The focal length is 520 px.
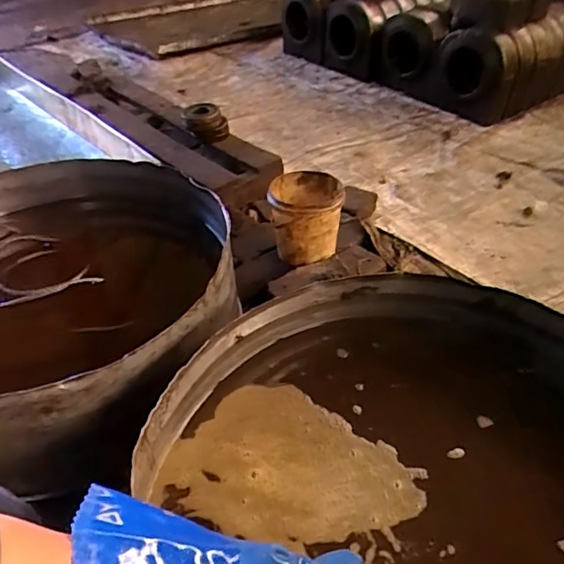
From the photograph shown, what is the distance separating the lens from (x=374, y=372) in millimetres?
611

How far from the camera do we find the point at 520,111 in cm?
147.7

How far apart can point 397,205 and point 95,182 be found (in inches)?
27.19

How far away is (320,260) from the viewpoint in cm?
105.4

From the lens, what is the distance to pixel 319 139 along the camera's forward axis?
1417 mm

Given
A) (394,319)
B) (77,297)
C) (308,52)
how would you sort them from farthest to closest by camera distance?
(308,52) > (77,297) > (394,319)

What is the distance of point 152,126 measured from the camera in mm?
1443

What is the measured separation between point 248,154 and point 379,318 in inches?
32.01

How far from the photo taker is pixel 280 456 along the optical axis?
53.7cm

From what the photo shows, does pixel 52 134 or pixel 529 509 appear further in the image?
pixel 52 134

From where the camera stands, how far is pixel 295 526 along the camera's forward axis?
48.5cm

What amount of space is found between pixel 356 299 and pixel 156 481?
12.26 inches

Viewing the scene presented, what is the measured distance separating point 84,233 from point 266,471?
2.150ft

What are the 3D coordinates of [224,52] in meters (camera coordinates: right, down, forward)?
(-0.204, -0.814, 1.827)

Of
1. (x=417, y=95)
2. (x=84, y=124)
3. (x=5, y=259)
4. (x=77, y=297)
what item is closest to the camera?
(x=5, y=259)

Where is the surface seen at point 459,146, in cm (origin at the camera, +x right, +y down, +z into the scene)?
(47.5, -36.4, 138.3)

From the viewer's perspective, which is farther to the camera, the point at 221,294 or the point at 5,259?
the point at 5,259

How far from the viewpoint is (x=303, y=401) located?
22.80 inches

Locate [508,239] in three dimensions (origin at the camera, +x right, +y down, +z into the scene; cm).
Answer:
(51.3, -9.6, 116.9)

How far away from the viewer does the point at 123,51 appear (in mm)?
2048

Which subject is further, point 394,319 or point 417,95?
point 417,95

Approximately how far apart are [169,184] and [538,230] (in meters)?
0.841

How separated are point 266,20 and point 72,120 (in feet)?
2.792
